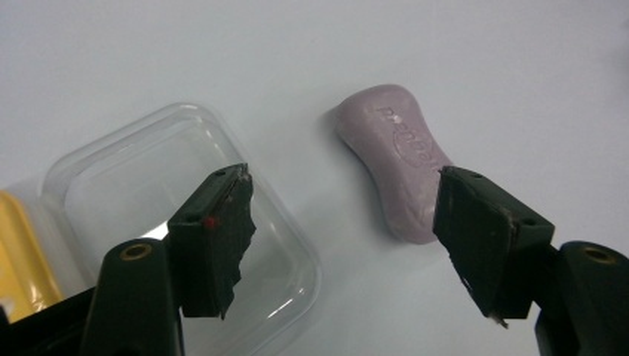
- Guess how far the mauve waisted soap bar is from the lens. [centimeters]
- ~16.5 cm
